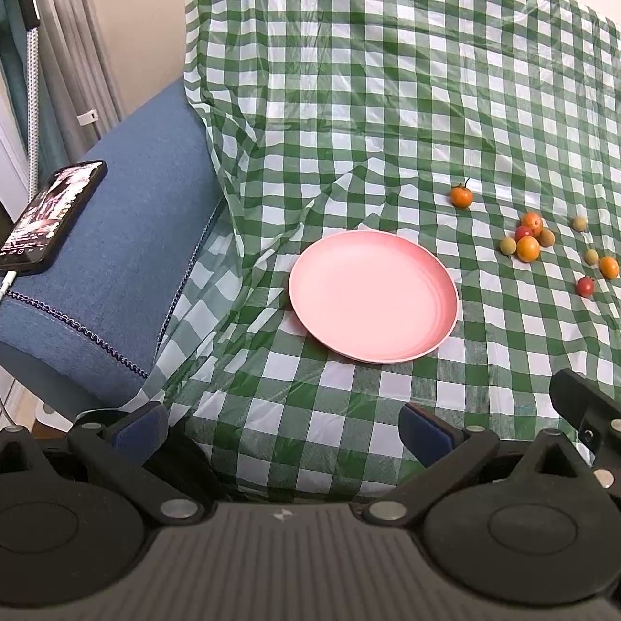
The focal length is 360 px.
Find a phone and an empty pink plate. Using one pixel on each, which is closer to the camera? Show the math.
Phone: at (51, 215), depth ~ 27.5 cm
Empty pink plate: at (374, 294), depth ~ 41.4 cm
Depths: 27.5 < 41.4
Answer: phone
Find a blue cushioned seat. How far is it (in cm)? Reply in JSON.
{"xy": [104, 268], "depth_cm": 28.0}
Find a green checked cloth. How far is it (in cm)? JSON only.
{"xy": [390, 110], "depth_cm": 54.3}
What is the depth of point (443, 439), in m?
0.101
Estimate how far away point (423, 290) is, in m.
0.410
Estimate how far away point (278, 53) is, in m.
0.515
